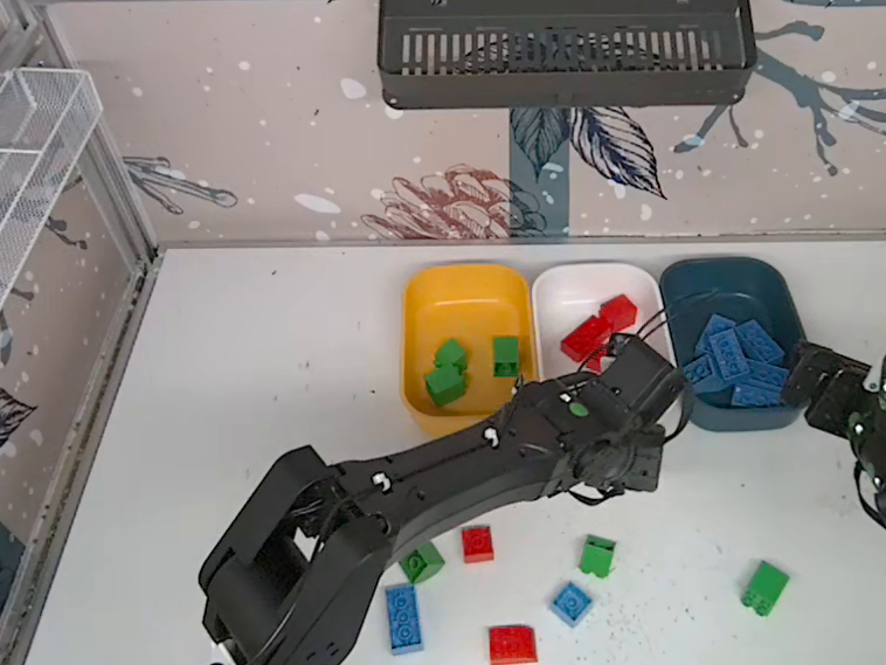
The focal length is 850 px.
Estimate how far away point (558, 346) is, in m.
1.091
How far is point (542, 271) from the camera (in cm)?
110.6
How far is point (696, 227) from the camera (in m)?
1.268
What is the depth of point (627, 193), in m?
1.225
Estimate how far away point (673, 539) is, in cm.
94.8
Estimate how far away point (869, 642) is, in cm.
91.2
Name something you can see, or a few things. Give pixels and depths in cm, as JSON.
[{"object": "red lego", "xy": [511, 643], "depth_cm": 84.9}, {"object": "black hanging wire basket", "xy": [678, 53], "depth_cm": 107.8}]
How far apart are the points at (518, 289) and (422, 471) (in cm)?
57.7
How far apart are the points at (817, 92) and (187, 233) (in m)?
0.908
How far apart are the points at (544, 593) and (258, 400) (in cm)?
43.1
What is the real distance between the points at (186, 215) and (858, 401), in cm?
94.8
